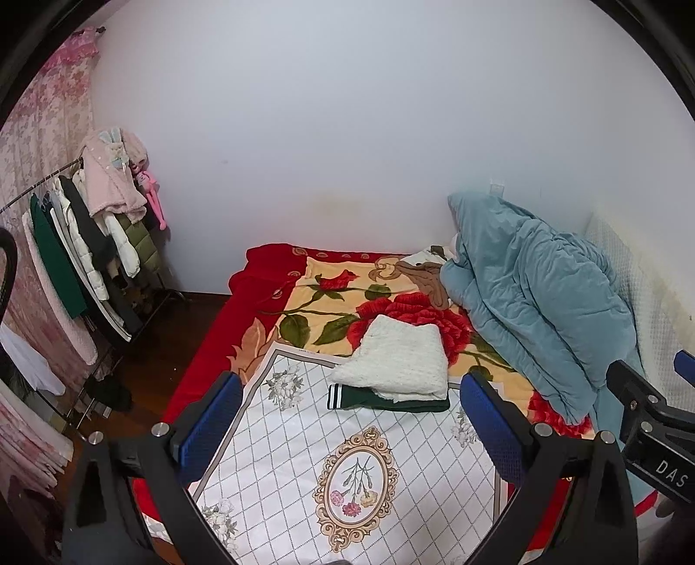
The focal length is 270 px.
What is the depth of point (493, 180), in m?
1.09
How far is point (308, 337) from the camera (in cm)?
99.7
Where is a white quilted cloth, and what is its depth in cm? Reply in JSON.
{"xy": [399, 360], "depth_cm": 73.9}
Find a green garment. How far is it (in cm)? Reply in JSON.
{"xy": [343, 397], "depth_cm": 75.4}
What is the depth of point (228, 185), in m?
1.29
